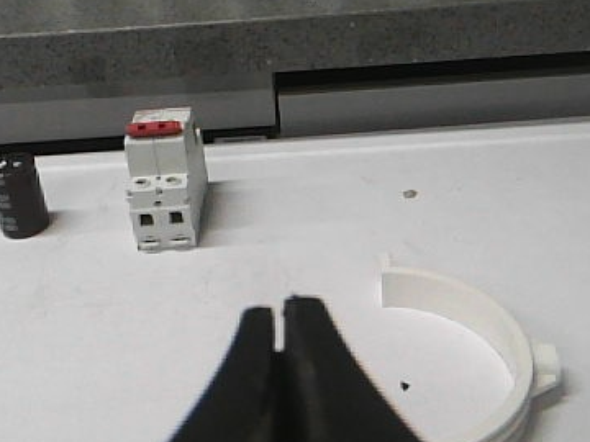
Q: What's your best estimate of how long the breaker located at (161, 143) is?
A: About 8.3 cm.
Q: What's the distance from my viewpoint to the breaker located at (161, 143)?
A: Roughly 46.3 cm from the viewpoint.
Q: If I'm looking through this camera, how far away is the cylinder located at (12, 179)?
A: Depth: 48.7 cm.
